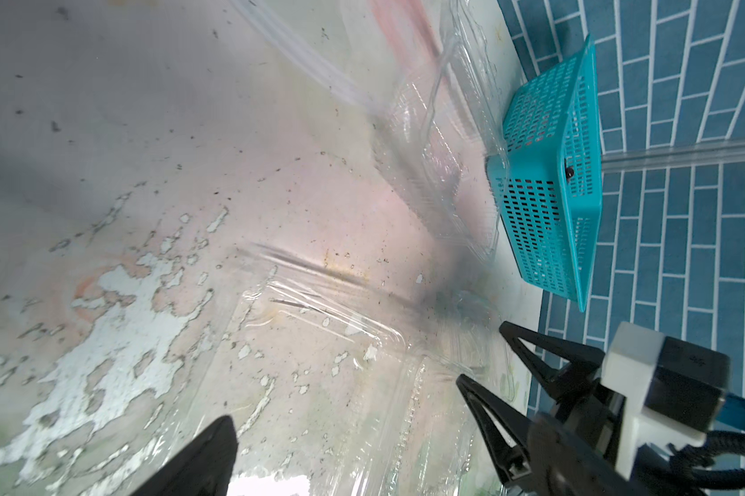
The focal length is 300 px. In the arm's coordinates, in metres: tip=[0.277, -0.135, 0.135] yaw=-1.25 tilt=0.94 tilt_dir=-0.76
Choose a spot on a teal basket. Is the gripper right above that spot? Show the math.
Teal basket: pixel (550, 193)
Spot straight below the gripper: (220, 329)
Gap right in the image ~ 0.361 m
Gap up in the image ~ 0.091 m
Image right, in the arm's axes = (cos(yaw), sin(yaw)) = (cos(-1.25), sin(-1.25)) = (0.315, -0.949)
Image up, in the arm's axes = (-sin(yaw), cos(yaw)) = (0.949, 0.315)
Move = gap right * image right + gap up * image up = 0.361 * (0.315, -0.949) + 0.091 * (0.949, 0.315) = (0.200, -0.314) m
Goal = tip + move = (0.277, -0.135) + (0.200, -0.314) = (0.477, -0.449) m
Distance to move = sqrt(0.200**2 + (-0.314)**2) = 0.372 m
Lined up (within 0.02 m)? 0.372 >= 0.02, so no
